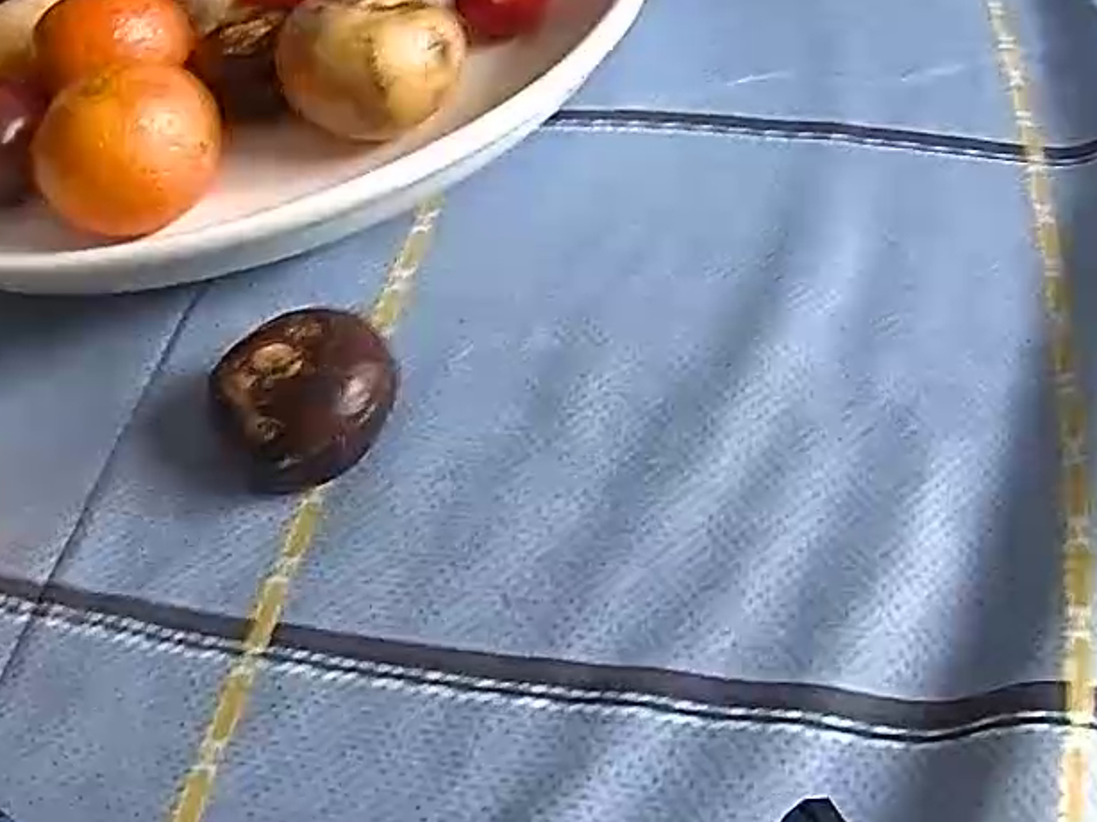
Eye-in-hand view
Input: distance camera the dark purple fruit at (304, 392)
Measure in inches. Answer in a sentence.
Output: Seen from the camera, the dark purple fruit at (304, 392) lies at a depth of 8.7 inches.
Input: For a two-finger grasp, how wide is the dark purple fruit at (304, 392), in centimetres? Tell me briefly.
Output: The dark purple fruit at (304, 392) is roughly 3.7 centimetres across.
